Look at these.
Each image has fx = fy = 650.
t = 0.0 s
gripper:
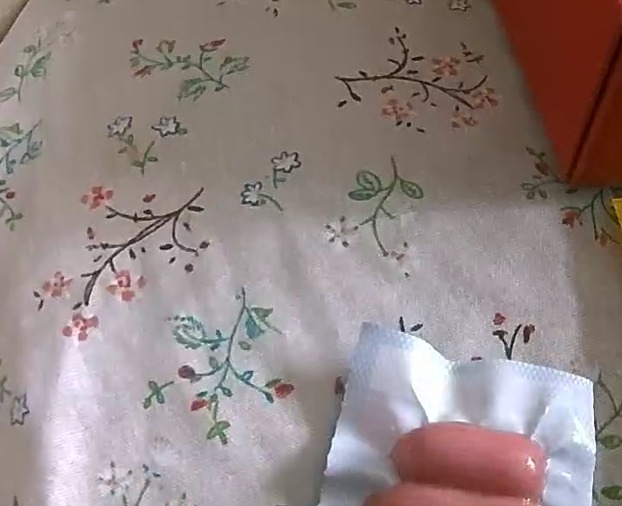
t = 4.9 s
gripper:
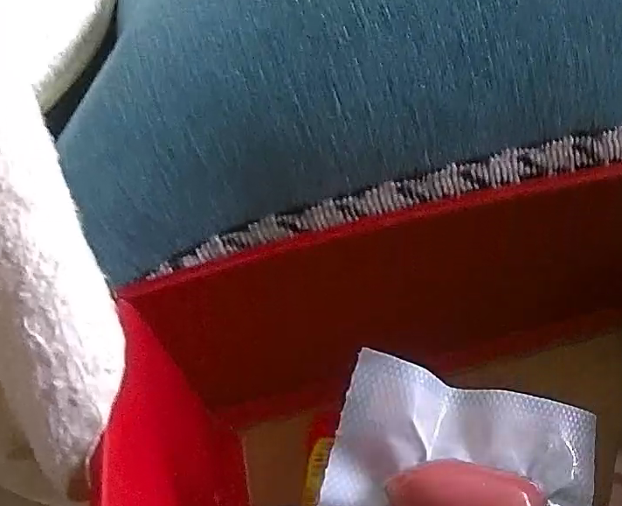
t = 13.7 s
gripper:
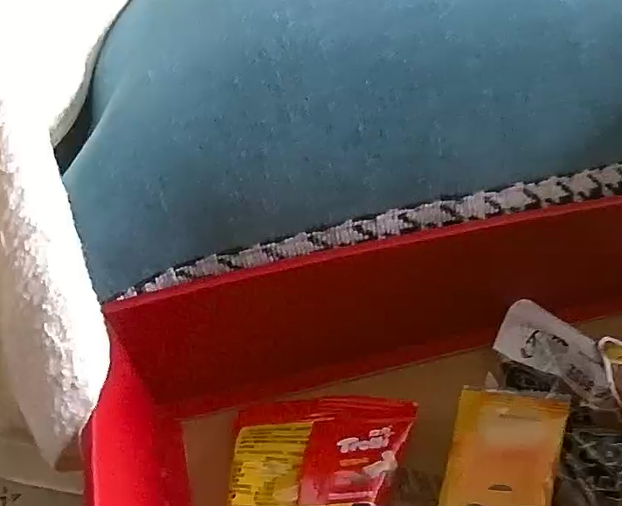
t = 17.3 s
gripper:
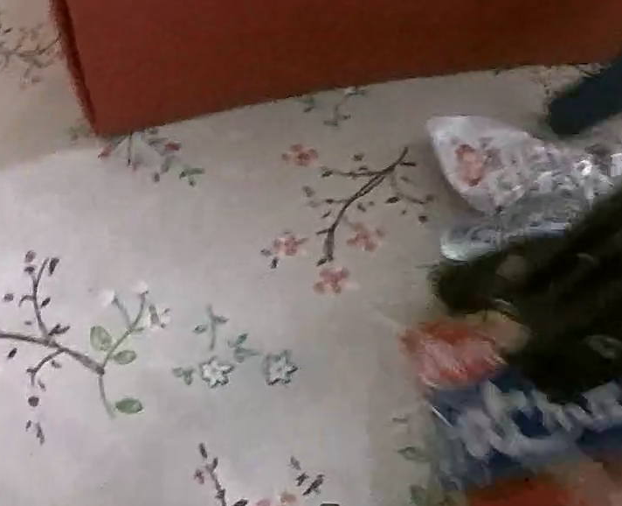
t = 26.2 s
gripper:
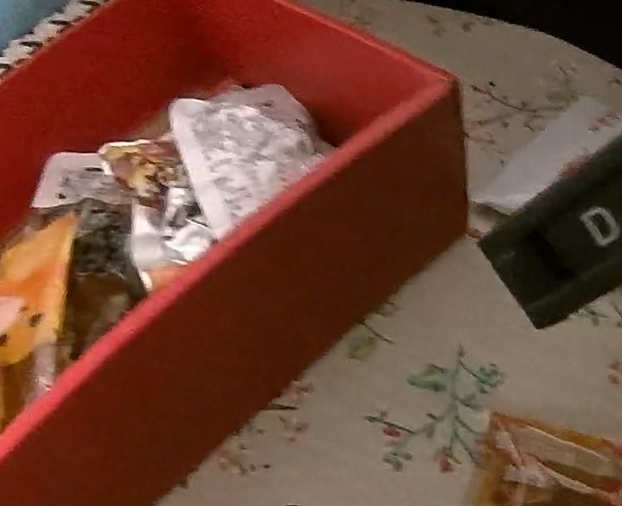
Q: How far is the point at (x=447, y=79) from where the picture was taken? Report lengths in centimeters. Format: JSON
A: {"answer_cm": 18.2}
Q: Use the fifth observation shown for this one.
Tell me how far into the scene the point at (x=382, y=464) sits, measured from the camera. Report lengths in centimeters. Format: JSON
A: {"answer_cm": 18.9}
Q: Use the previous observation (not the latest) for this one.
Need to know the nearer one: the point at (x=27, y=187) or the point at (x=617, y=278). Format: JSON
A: {"answer": "point at (x=617, y=278)"}
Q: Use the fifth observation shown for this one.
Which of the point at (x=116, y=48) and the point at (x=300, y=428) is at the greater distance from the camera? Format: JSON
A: {"answer": "point at (x=116, y=48)"}
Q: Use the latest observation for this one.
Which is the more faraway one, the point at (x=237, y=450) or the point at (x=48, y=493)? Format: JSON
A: {"answer": "point at (x=237, y=450)"}
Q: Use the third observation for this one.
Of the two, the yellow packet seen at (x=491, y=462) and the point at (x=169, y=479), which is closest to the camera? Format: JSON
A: {"answer": "yellow packet seen at (x=491, y=462)"}
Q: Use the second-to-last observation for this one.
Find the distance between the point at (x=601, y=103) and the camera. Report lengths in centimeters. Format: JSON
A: {"answer_cm": 19.9}
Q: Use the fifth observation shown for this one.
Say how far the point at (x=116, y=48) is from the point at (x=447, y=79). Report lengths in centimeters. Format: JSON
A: {"answer_cm": 18.3}
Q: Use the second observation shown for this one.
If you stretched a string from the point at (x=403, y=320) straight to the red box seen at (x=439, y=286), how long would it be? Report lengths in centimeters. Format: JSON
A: {"answer_cm": 1.8}
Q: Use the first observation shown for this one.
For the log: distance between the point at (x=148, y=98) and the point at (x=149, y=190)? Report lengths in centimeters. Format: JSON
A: {"answer_cm": 4.2}
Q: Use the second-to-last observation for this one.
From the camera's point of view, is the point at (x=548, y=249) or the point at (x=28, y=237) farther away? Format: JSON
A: {"answer": "point at (x=28, y=237)"}
